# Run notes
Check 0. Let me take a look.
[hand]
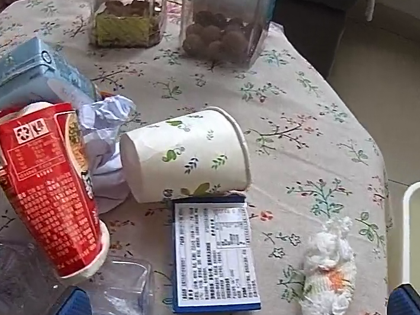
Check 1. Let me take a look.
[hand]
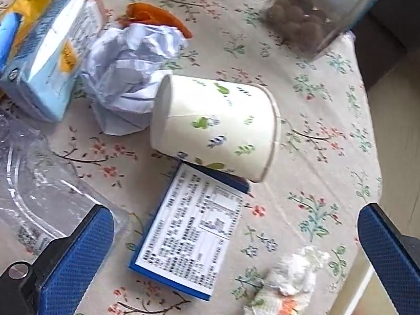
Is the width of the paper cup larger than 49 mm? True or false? true
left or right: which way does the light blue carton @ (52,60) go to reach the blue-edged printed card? right
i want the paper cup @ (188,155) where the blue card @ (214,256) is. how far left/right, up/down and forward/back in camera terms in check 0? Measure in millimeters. right 18 mm, down 68 mm, back 4 mm
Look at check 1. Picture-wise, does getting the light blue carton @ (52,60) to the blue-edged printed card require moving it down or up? down
